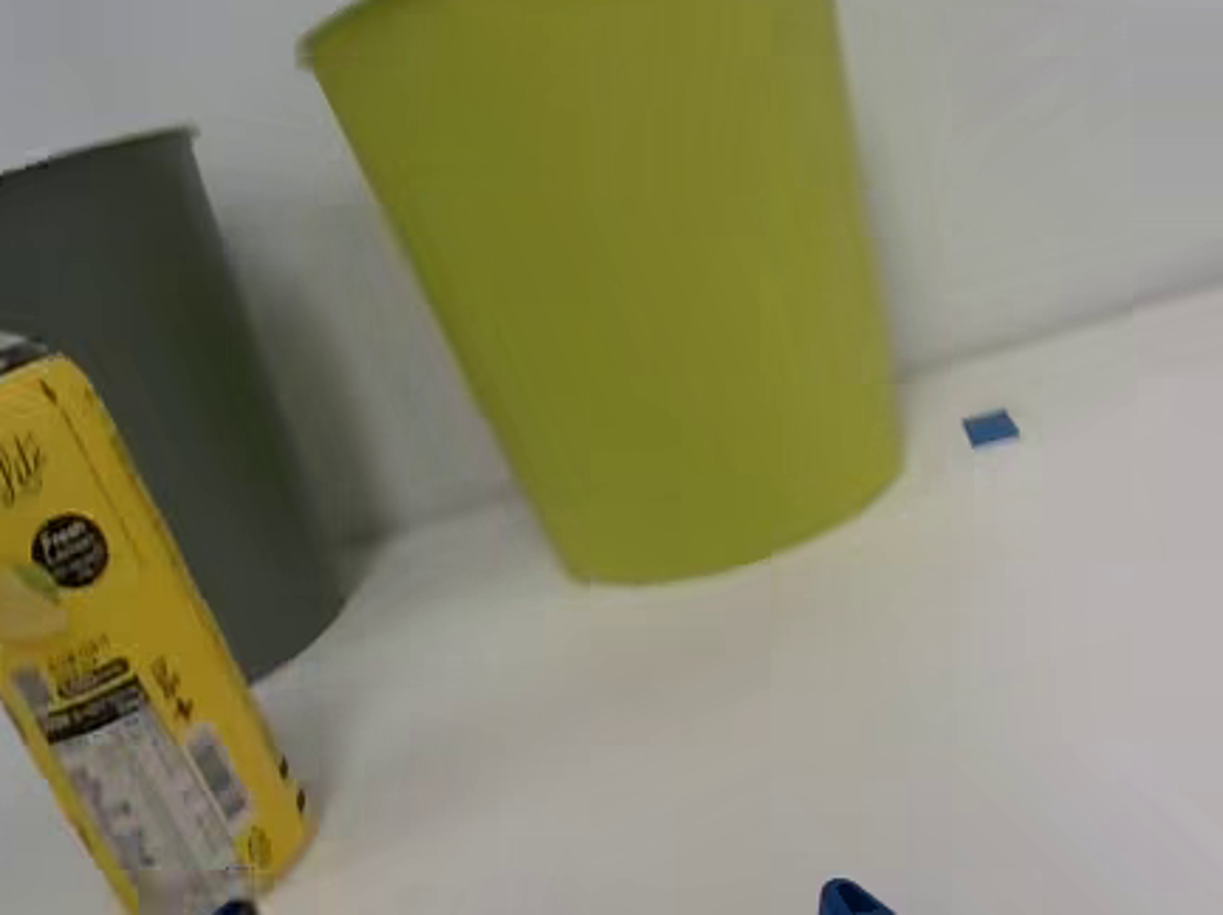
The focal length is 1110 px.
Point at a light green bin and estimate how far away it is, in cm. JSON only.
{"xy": [631, 182], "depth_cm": 37.1}
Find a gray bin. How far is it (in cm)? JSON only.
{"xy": [134, 269], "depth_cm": 44.3}
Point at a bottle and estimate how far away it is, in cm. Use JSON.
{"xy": [9, 489], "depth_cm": 27.8}
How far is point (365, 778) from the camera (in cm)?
38.3
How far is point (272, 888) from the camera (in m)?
0.336
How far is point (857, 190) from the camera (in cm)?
42.1
